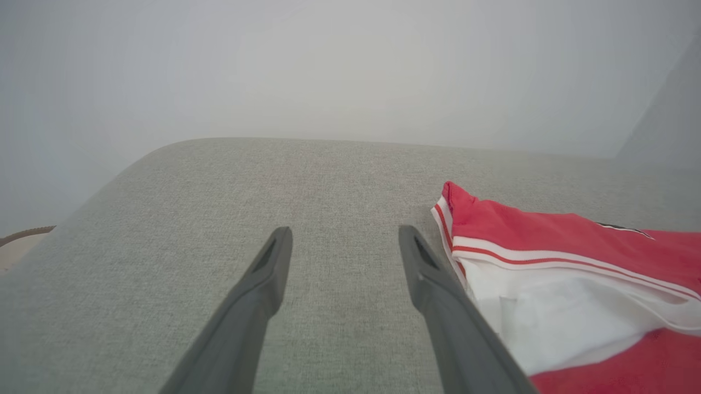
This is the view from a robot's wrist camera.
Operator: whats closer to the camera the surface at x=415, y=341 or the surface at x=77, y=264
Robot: surface at x=415, y=341
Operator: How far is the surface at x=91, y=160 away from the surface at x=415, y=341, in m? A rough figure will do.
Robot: 0.88
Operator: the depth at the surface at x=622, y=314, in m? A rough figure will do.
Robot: 0.15
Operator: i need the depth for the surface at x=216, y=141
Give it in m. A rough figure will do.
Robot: 0.42
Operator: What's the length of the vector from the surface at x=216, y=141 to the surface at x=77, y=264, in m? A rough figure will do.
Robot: 0.25
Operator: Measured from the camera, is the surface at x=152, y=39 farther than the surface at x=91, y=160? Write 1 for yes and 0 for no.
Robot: 0
